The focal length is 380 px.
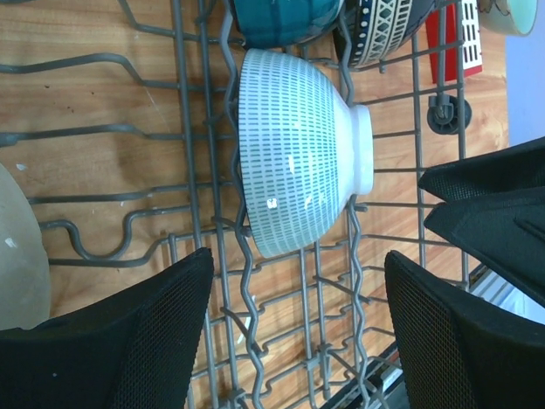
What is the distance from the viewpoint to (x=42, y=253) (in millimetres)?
117

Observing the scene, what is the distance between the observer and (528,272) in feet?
0.51

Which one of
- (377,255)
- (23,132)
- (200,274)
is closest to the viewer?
(200,274)

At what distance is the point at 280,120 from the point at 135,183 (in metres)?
0.10

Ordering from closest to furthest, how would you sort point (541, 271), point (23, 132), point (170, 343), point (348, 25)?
1. point (170, 343)
2. point (541, 271)
3. point (23, 132)
4. point (348, 25)

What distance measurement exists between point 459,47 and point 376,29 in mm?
80

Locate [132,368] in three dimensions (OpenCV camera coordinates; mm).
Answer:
(-29, 34, 79)

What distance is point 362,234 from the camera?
1.120ft

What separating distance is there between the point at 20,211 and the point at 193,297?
0.06 m

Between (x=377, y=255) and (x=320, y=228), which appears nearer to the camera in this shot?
(x=320, y=228)

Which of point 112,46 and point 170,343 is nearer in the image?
point 170,343

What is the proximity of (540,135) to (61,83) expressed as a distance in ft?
2.22

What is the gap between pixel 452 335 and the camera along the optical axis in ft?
0.25

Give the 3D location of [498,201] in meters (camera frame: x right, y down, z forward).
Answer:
(0.093, -0.001, 0.148)

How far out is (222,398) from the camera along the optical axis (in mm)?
250

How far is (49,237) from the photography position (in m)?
0.19

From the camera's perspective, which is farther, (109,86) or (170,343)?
(109,86)

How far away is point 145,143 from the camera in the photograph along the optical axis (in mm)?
214

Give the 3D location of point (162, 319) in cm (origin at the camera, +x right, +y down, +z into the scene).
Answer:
(-2.7, 2.9, 9.6)

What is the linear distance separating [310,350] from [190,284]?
20.4 centimetres

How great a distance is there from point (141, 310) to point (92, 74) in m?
0.15

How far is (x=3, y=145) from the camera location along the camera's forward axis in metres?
0.17

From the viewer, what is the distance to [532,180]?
7.32 inches
